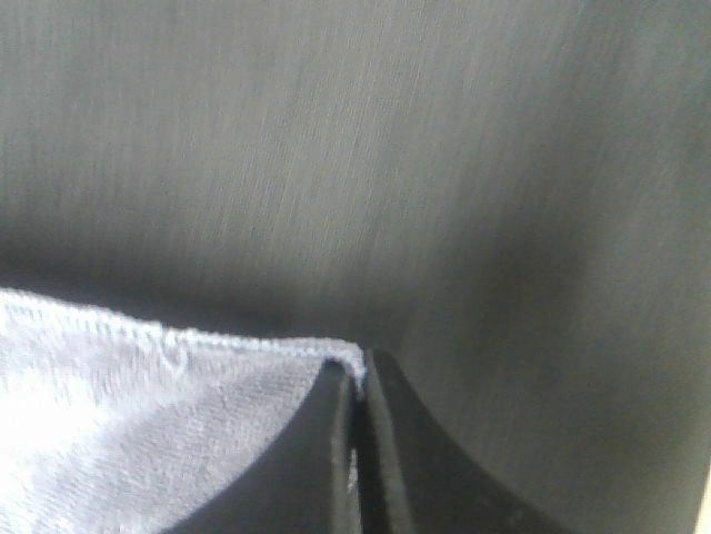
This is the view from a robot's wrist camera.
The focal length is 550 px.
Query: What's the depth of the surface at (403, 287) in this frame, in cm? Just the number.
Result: 19.4
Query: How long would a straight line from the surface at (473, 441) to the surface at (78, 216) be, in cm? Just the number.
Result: 15.2
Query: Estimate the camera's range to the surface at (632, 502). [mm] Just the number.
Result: 193
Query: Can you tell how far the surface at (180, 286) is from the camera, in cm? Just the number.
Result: 18.5
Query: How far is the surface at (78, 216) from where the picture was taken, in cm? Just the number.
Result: 18.4
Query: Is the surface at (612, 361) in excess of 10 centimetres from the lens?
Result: yes
